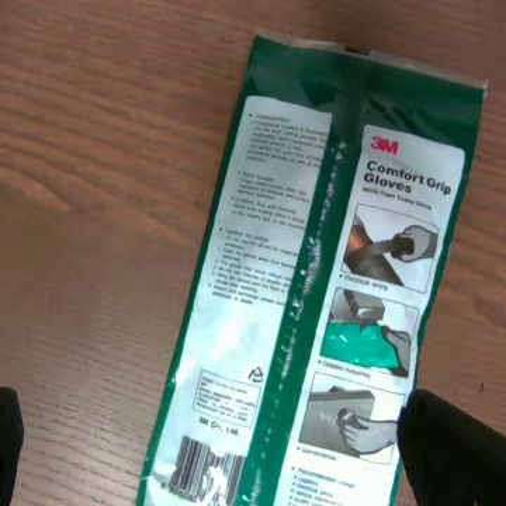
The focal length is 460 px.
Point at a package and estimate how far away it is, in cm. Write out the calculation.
Location: (350, 148)
Edges: (198, 264), (426, 318)
Span in pixels = sqrt((426 - 198)^2 + (318 - 264)^2) = 234 px
Real span ≈ 12.8 cm
Depth = focal length * real span / span in pixels = 460 * 12.8 / 234 = 25.2 cm
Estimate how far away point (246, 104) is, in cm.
26.5
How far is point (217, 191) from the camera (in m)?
0.262
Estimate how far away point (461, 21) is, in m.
0.271
